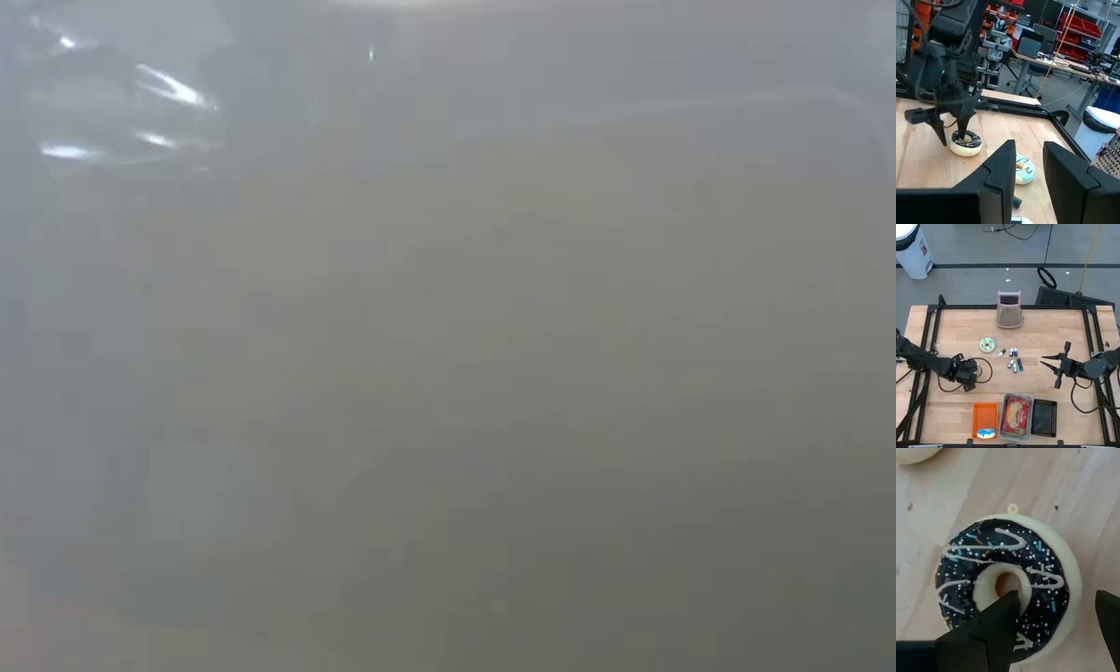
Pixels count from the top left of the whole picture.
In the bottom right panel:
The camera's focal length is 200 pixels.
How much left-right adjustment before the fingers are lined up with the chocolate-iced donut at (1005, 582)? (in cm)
2.9 centimeters to the left
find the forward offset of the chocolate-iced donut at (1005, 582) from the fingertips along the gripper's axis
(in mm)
8 millimeters
